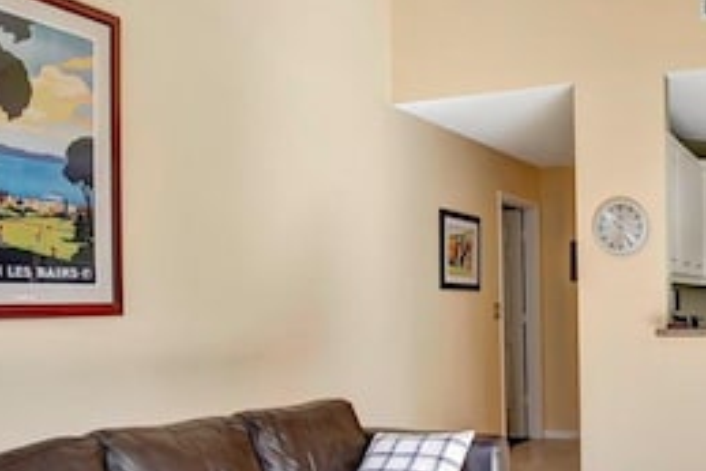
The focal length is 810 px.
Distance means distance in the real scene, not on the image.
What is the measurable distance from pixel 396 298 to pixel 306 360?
962 mm

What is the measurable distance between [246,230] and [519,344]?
145 inches

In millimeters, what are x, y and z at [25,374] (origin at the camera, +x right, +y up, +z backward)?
(-1038, -470, -2850)

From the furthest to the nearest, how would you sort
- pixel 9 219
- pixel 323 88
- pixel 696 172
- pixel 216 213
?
1. pixel 696 172
2. pixel 323 88
3. pixel 216 213
4. pixel 9 219

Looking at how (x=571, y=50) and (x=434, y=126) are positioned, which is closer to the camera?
(x=571, y=50)

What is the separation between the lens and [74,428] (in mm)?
2958

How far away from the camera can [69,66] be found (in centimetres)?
310

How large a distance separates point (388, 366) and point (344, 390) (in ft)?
1.55

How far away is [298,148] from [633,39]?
6.02 ft

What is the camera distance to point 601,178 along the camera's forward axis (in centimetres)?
429

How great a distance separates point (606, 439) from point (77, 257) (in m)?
2.72

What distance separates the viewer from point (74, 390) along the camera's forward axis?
2.99 meters

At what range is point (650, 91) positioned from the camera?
4.18 meters

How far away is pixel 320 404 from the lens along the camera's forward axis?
321 centimetres

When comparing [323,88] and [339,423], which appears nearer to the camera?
[339,423]

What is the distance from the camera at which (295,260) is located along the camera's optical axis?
406 cm

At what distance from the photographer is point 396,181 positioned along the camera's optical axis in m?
4.95

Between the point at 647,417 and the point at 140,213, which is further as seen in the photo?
the point at 647,417

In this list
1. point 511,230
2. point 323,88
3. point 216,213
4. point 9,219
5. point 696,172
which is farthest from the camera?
point 511,230

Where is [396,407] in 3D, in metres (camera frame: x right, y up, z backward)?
(0.27, -1.03, -4.77)

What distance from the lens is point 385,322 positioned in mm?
4737

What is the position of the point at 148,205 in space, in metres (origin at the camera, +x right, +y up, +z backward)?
(-0.75, 0.10, -3.35)

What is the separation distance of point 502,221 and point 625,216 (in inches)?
95.7
